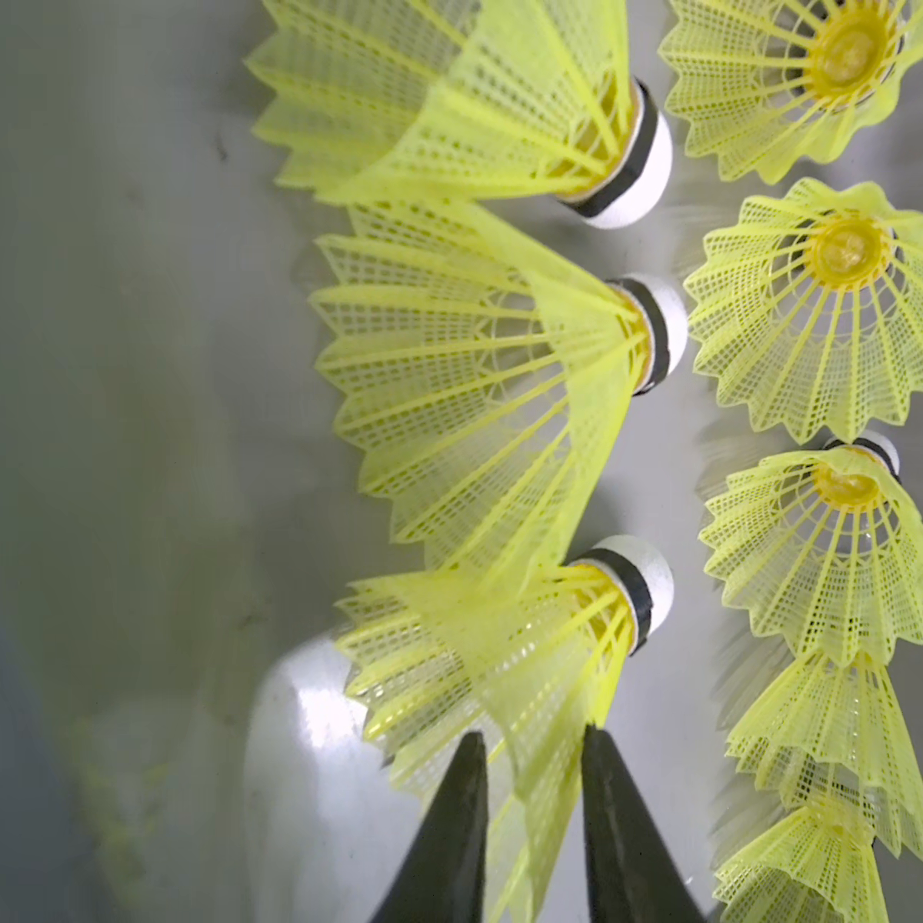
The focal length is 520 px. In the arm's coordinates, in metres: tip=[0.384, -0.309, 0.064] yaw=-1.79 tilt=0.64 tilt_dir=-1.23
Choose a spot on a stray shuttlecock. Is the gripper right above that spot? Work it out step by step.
Stray shuttlecock: at (512, 697)
Where the gripper would land: (535, 752)
Offset right in the picture ≈ -0.006 m
Offset up in the picture ≈ 0.014 m
Picture right, in the arm's axes = (cos(yaw), sin(yaw)) = (cos(-1.79), sin(-1.79)) = (-0.217, -0.976)
Picture up, in the arm's axes = (-sin(yaw), cos(yaw)) = (0.976, -0.217)
Move = offset right × picture right + offset up × picture up = -0.006 × (-0.217, -0.976) + 0.014 × (0.976, -0.217) = (0.015, 0.003) m
Target = tip + move = (0.384, -0.309) + (0.015, 0.003) = (0.399, -0.306) m
Distance to move = √(0.015² + 0.003²) = 0.015 m
Lined up (within 0.02 m)? 0.015 < 0.02, so yes
